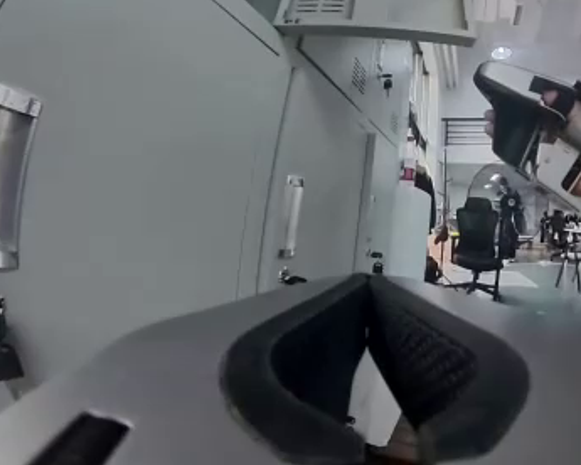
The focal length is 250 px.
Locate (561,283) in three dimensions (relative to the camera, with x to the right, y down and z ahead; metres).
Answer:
(3.317, 0.974, 2.228)

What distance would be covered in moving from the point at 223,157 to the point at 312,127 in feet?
0.542

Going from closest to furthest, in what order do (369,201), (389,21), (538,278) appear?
1. (389,21)
2. (369,201)
3. (538,278)

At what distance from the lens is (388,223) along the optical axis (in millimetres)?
730

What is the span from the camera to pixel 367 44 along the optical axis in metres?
0.454

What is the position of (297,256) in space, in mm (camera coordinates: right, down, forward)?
(9, 35, 383)

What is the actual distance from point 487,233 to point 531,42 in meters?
3.933

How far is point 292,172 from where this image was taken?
33.9 centimetres

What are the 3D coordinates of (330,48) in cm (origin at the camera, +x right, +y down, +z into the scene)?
(5.4, -30.4, 34.7)

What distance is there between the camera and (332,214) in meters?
0.452

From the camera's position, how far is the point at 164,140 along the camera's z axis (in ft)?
0.664

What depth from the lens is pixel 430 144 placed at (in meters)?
4.472

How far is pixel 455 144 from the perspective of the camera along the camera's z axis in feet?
14.906

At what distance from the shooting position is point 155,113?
190 mm

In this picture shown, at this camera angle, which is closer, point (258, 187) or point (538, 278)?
point (258, 187)

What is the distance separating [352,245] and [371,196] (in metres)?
0.125

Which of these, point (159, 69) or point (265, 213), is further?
point (265, 213)

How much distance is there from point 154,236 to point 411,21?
14.04 inches

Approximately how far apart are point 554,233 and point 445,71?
165.41 inches

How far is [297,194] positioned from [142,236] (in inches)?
7.79

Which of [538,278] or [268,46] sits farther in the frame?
[538,278]

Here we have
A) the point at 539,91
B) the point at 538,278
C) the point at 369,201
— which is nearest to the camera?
the point at 539,91

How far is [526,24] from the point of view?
2.079 meters
